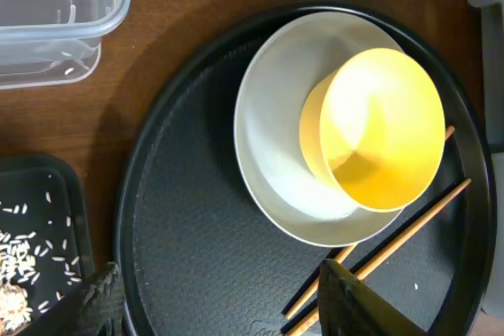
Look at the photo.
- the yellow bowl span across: 117 mm
